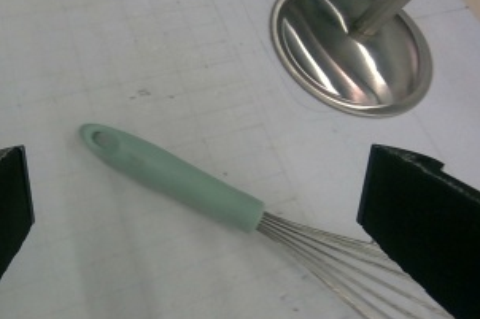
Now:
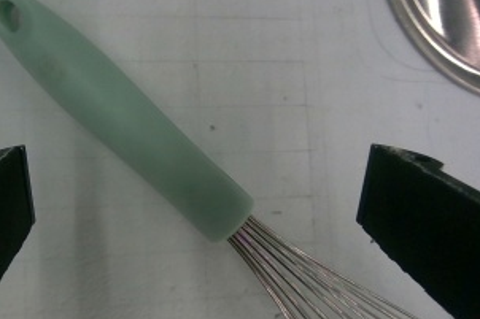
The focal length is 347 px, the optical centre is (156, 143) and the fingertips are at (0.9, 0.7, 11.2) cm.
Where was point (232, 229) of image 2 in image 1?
[258, 222]
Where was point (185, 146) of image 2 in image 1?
[216, 184]
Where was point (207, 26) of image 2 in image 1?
[203, 118]
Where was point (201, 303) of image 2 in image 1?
[255, 281]
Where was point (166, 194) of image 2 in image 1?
[212, 215]
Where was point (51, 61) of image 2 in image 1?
[134, 156]
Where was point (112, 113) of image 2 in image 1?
[172, 176]
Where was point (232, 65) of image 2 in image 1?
[224, 136]
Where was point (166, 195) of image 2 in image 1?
[213, 217]
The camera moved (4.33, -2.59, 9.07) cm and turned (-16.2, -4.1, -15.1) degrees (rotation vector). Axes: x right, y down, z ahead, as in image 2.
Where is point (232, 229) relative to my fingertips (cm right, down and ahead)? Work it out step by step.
Match in image 1: (258, 222)
Lens distortion: small
Corrected for the turn = (258, 222) rotated by (16.2, 4.1, 15.1) degrees = (270, 151)
Shift in y = 151 - 229 = -78 px
Pixels from centre = 151 - 143 = 8 px
Depth = (focal length × move down - pixels from centre × move ahead) / shift = (347 × (-2.59) - 8 × 9.07) / (-78) = (-898.73 - 72.56) / (-78) = -971.29 / (-78) = 12.5 cm
Right of the camera = (x - centre x) × depth / focal length = (232 - 156) × 12.5 / 347 = 2.7 cm
Down from the camera = (y - centre y) × depth / focal length = (229 - 143) × 12.5 / 347 = 3.1 cm
Offset = (right, down, depth) - fingertips = (2.7, 3.1, 12.5) - (0.9, 0.7, 11.2) = (1.8, 2.4, 1.3) cm
Between the fingers? no
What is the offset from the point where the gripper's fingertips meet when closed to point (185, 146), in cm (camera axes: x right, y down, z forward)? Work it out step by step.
Match in image 1: (216, 184)
Lens distortion: small
Corrected for the turn = (216, 184) rotated by (16.2, 4.1, 15.1) degrees = (242, 104)
Shift in x = 242 - 185 = 57 px
Pixels from centre = 242 - 156 = 86 px
Depth = (focal length × move right - pixels from centre × move ahead) / shift = (347 × 4.33 - 86 × 9.07) / 57 = (1502.51 - 780.02) / 57 = 722.49 / 57 = 12.7 cm
Right of the camera = (x - centre x) × depth / focal length = (185 - 156) × 12.7 / 347 = 1.1 cm
Down from the camera = (y - centre y) × depth / focal length = (146 - 143) × 12.7 / 347 = 0.1 cm
Offset = (right, down, depth) - fingertips = (1.1, 0.1, 12.7) - (0.9, 0.7, 11.2) = (0.2, -0.6, 1.5) cm
Between the fingers? maybe
